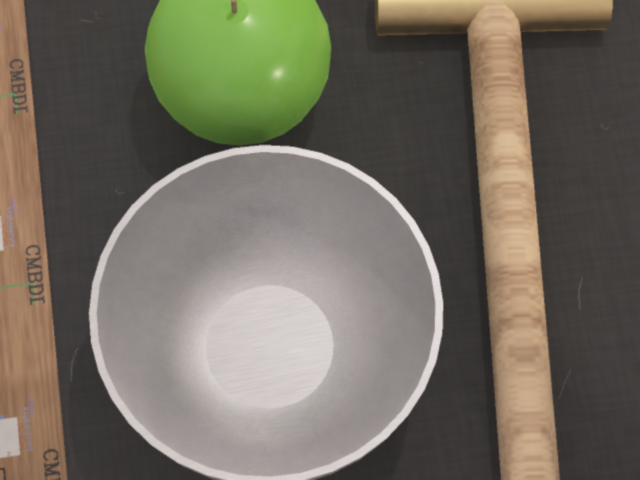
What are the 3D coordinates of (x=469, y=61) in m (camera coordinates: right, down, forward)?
(0.072, -0.086, 0.707)

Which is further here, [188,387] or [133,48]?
[133,48]

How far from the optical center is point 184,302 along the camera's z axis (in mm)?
656

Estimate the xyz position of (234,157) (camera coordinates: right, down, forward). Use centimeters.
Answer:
(-3.6, -3.5, 62.4)

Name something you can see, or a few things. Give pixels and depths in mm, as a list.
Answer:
- bowl [266, 314]: 659 mm

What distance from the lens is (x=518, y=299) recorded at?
64.0 cm

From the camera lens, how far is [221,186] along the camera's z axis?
640 mm

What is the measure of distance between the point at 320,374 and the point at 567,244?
0.426 ft

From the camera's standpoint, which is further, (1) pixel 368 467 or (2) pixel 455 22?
(2) pixel 455 22

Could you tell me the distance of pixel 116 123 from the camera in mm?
694

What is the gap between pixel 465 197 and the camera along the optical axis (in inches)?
26.91

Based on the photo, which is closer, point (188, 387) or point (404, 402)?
point (404, 402)

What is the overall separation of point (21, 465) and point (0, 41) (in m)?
0.461

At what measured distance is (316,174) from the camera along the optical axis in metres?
0.634

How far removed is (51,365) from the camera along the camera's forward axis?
145.9 centimetres

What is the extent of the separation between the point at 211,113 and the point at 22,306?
88.7 centimetres

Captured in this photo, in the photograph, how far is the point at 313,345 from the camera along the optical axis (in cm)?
65.5

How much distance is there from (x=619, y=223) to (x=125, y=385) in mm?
239
